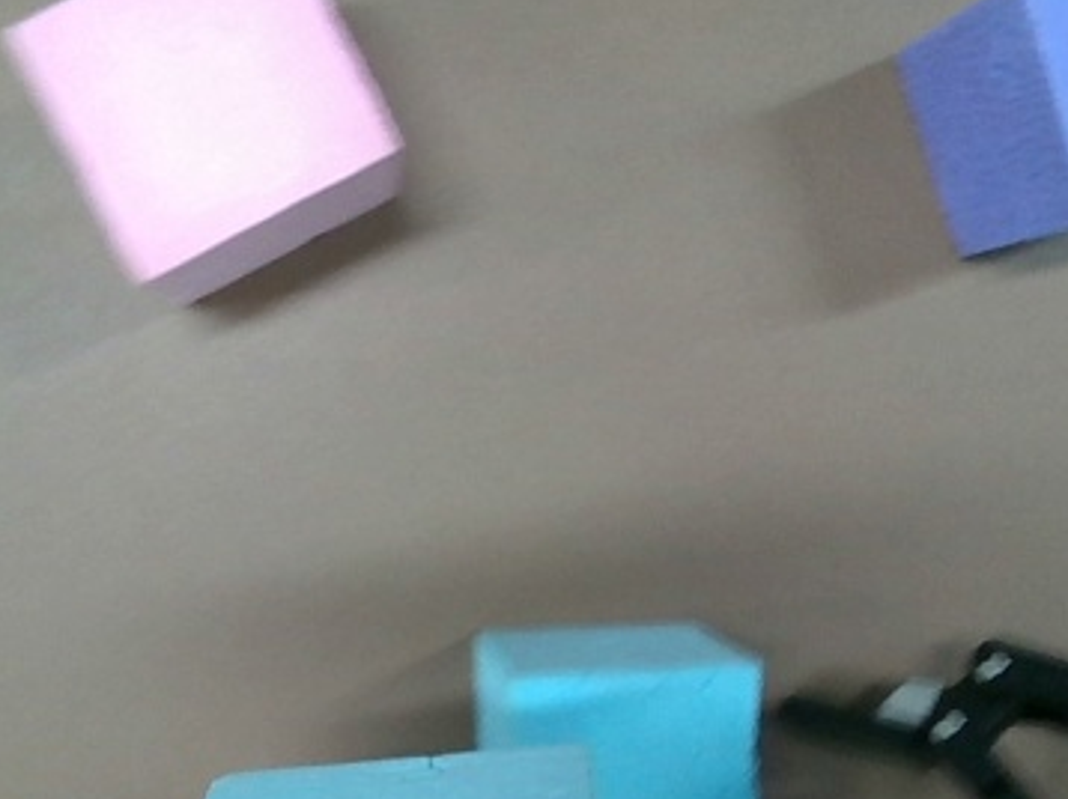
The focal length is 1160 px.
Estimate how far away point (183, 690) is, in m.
0.31
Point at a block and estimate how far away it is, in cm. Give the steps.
Pixel: (210, 105)
Edge pixels: (75, 177), (349, 38)
Size in pixels = sqrt((349 - 75)^2 + (177 - 38)^2) = 307 px
True size: about 6.4 cm
Depth = focal length * true size / size in pixels = 1160 * 6.4 / 307 = 24.2 cm
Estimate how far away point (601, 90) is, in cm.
30.8
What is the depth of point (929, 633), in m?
0.33
